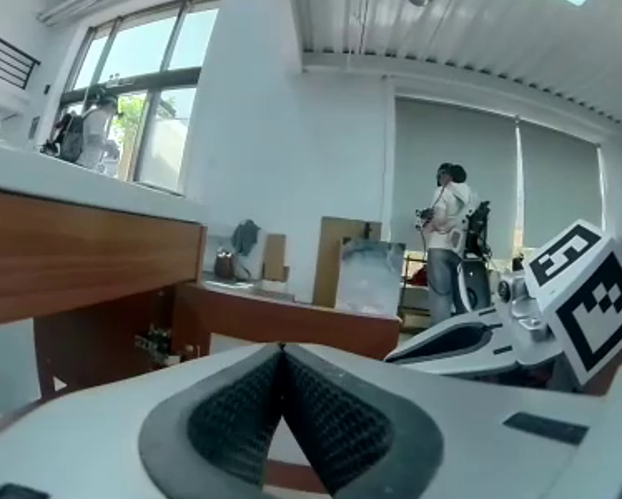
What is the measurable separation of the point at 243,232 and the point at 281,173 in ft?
2.755

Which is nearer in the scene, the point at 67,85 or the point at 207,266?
the point at 207,266

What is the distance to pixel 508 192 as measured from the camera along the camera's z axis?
2888 mm

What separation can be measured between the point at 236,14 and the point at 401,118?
9.460ft

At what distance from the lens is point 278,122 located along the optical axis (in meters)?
2.761

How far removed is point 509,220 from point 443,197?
1715mm

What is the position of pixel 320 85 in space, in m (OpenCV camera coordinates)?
(0.157, -2.007, 2.718)

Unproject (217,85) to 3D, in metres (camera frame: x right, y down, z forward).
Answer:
(-1.210, -2.176, 2.757)

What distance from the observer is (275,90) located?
8.973 ft

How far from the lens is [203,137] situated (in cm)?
278.6

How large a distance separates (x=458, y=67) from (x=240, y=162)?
303.8 centimetres

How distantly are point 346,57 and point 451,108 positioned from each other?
153.1 centimetres

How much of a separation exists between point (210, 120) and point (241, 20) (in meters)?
1.703

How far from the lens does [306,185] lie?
2.794 m

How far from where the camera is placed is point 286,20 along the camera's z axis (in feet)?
5.960

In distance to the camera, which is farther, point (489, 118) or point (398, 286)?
point (489, 118)

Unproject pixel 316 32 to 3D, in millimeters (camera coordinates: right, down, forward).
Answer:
(136, -2429, 2241)

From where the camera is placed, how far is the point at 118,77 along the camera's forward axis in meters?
3.100

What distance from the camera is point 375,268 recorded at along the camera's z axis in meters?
2.229

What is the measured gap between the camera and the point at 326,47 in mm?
2495
